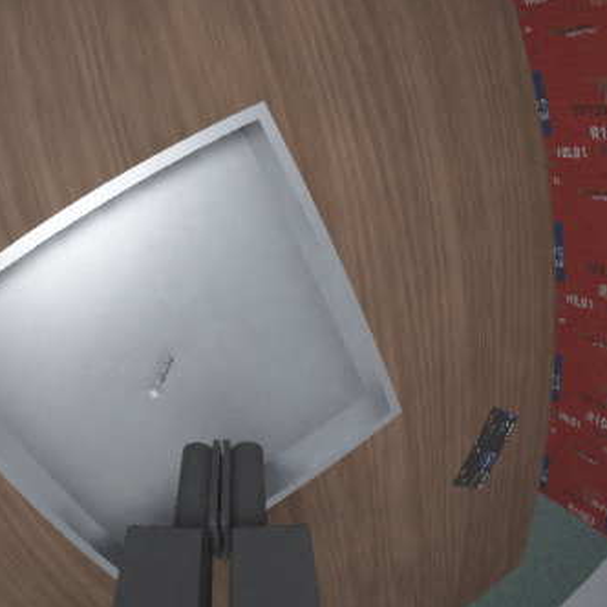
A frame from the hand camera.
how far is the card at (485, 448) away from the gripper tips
13.5 in.
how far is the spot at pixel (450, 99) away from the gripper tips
11.3 in.
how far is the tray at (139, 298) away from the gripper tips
4.6 in.
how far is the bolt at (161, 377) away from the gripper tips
4.2 in.
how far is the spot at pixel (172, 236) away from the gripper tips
5.1 in.
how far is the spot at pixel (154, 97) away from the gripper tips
7.2 in.
